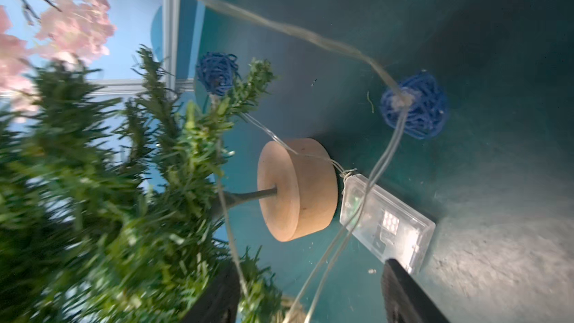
<question>Please find the distance between the blue ball @ (426, 128) and the gripper's fingertips.
A: 6.1 cm
B: 12.2 cm</question>
<answer>B</answer>
